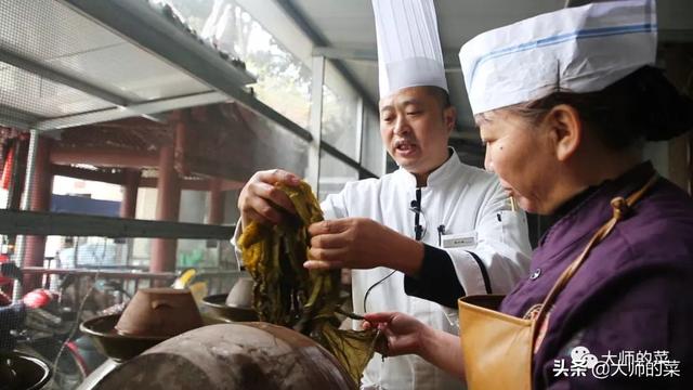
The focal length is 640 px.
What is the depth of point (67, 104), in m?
4.409
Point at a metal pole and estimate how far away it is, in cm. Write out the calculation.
Location: (25, 206)
Edge pixels: (14, 301), (34, 130)
Size in the image = sqrt((34 - 14)^2 + (301 - 130)^2) = 172 px
Real size: about 110.0 cm
Depth = focal length * real size / size in the image = 640 * 110.0 / 172 = 409.3 cm
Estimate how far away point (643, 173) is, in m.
2.677
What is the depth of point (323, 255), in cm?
320.9
